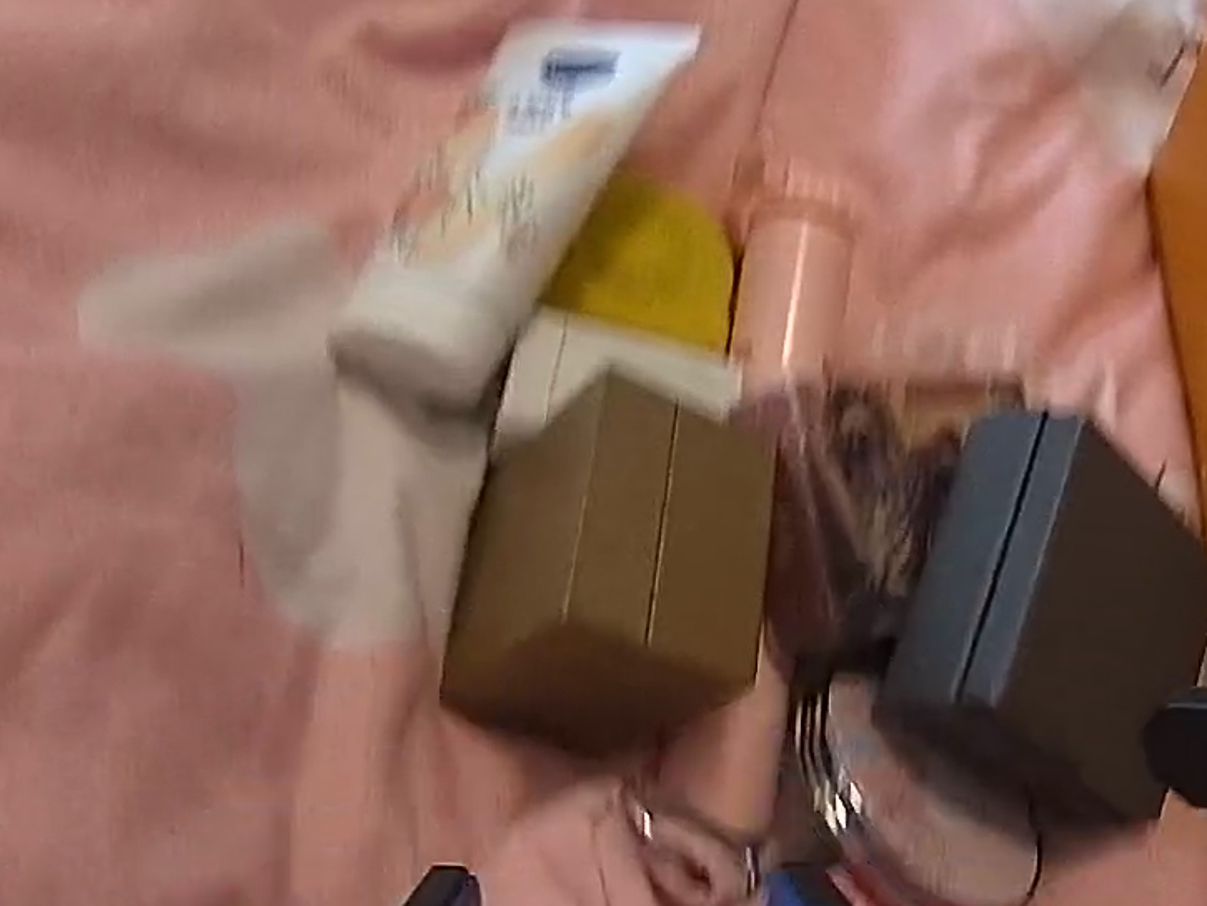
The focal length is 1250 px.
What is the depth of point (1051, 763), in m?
0.26
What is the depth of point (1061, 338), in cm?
34.8
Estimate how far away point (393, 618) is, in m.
0.25
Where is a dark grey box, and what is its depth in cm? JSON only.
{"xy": [1043, 610], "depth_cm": 25.0}
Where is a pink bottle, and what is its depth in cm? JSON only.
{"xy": [793, 262], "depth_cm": 31.6}
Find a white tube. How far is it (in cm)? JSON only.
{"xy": [516, 214], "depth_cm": 27.5}
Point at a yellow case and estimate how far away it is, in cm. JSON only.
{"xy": [646, 257], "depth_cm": 32.1}
